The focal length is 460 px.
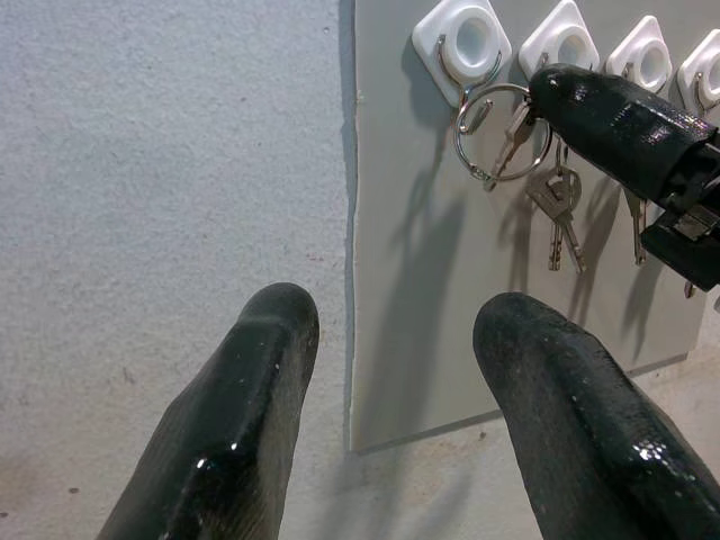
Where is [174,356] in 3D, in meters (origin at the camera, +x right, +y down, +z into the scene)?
(-0.075, 0.033, 0.179)

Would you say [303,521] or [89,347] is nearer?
[89,347]

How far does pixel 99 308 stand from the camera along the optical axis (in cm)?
16.3

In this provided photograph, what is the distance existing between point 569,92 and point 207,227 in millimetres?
144

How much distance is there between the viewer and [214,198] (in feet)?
0.56

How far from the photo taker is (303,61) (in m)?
0.17

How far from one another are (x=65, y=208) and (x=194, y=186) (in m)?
0.04

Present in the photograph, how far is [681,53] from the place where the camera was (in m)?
0.25

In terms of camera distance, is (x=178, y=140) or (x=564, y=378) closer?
(x=564, y=378)

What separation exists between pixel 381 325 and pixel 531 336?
5.33 inches

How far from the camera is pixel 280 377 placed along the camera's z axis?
0.07 meters

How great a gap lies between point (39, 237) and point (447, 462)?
224 mm

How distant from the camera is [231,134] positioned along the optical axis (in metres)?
0.17

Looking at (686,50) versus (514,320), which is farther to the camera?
(686,50)

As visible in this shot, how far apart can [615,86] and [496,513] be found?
0.26 meters

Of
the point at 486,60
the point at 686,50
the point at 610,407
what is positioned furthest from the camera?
the point at 686,50

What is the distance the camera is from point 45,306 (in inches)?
6.12

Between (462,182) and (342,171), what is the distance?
57 mm

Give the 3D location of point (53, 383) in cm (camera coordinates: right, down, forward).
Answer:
(-11.3, 4.0, 16.3)

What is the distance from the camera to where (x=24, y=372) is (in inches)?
6.23

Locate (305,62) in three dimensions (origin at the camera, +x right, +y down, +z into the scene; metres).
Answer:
(-0.023, -0.079, 0.170)

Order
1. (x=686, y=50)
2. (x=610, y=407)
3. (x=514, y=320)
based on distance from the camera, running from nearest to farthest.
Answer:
1. (x=610, y=407)
2. (x=514, y=320)
3. (x=686, y=50)

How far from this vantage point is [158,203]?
0.530 feet
